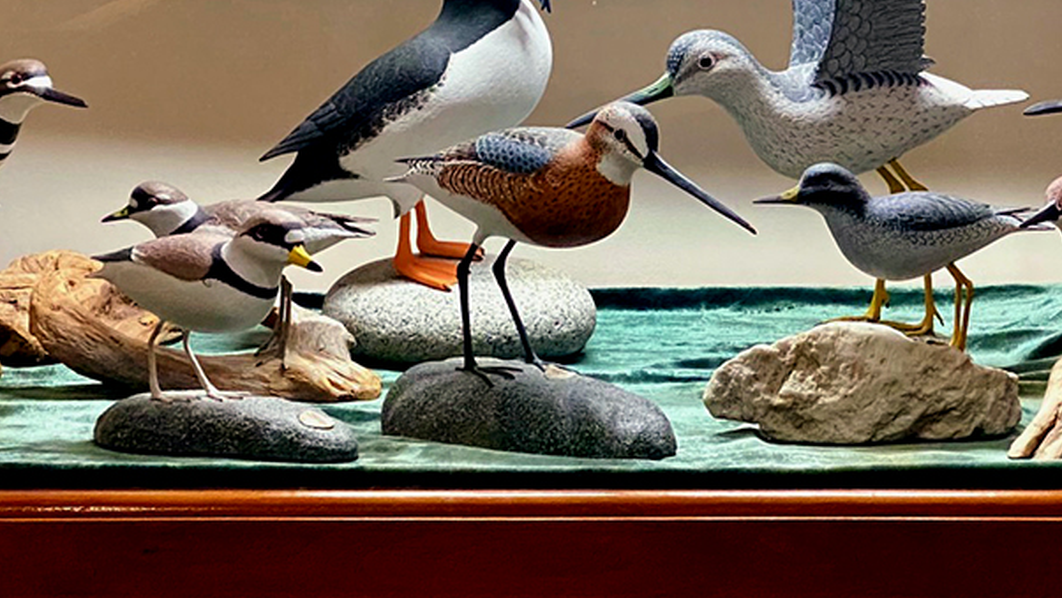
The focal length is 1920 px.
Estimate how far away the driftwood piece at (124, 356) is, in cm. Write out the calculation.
Edges: (28, 304), (380, 389)
Real size ≈ 35.0 cm
Apparent size = √((380 - 28)² + (389 - 304)²) = 362 px
Distance = focal length · real size / apparent size = 1920 · 35.0 / 362 = 185.6 cm
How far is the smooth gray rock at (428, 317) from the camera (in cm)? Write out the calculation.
Edges: (324, 313), (594, 302)
Real size ≈ 26.4 cm
Apparent size = √((594 - 324)² + (313 - 302)²) = 270 px
Distance = focal length · real size / apparent size = 1920 · 26.4 / 270 = 187.7 cm
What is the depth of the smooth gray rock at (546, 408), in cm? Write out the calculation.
Edges: (386, 395), (671, 423)
Real size ≈ 25.9 cm
Apparent size = √((671 - 386)² + (423 - 395)²) = 286 px
Distance = focal length · real size / apparent size = 1920 · 25.9 / 286 = 173.9 cm
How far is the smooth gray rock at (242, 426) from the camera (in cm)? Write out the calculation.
Edges: (96, 421), (356, 436)
Real size ≈ 23.2 cm
Apparent size = √((356 - 96)² + (436 - 421)²) = 260 px
Distance = focal length · real size / apparent size = 1920 · 23.2 / 260 = 171.3 cm
